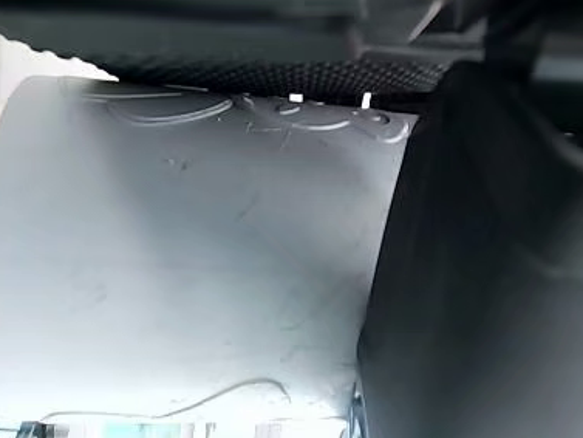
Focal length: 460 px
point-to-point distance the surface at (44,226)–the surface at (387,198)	2 in
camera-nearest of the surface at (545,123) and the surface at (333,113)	The surface at (545,123)
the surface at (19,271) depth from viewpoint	3 in
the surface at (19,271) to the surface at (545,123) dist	3 in
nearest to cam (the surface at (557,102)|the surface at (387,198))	The surface at (557,102)
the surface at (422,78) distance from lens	3 in
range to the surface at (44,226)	3 in
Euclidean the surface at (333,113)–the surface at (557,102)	2 in
